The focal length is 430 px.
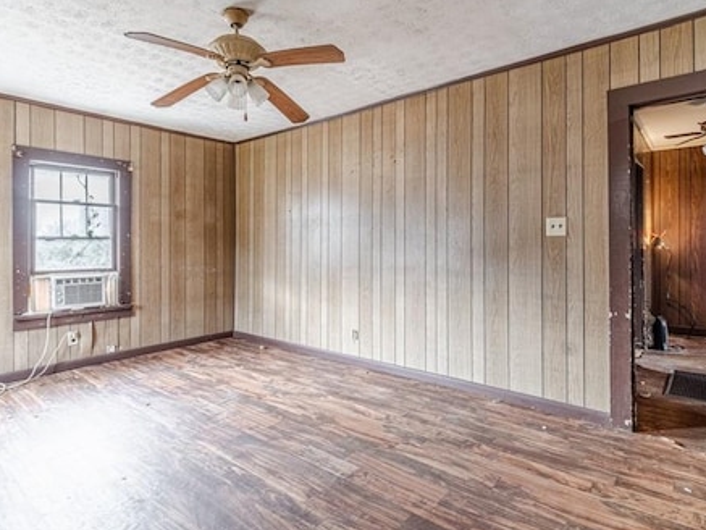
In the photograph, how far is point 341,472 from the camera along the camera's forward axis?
2432 mm

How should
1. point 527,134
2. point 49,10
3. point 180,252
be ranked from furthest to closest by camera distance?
point 180,252 > point 527,134 > point 49,10

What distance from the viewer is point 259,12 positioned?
2490 mm

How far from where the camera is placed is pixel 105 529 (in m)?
1.99

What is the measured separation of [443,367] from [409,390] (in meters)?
0.36

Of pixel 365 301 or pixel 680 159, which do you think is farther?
pixel 680 159

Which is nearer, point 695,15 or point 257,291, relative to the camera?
point 695,15

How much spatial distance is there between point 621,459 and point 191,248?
477 cm

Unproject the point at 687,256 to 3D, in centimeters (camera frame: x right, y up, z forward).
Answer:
(467, 14, 597)

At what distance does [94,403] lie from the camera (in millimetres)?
3523

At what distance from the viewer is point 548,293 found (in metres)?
3.21

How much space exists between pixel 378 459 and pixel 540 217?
2057 mm

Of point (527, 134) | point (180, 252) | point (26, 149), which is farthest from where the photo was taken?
point (180, 252)

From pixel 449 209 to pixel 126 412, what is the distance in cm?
303

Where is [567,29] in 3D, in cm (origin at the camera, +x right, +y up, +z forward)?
(141, 154, 271)

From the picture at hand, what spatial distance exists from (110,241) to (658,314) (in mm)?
7246

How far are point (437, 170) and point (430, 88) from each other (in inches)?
29.3

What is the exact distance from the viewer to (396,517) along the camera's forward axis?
6.67 ft

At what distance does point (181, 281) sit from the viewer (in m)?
5.33

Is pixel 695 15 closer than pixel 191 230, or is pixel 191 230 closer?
pixel 695 15

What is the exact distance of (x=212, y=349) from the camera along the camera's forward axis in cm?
523

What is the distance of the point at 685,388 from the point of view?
3738mm

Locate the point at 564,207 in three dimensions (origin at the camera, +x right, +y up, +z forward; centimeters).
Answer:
(154, 42, 310)
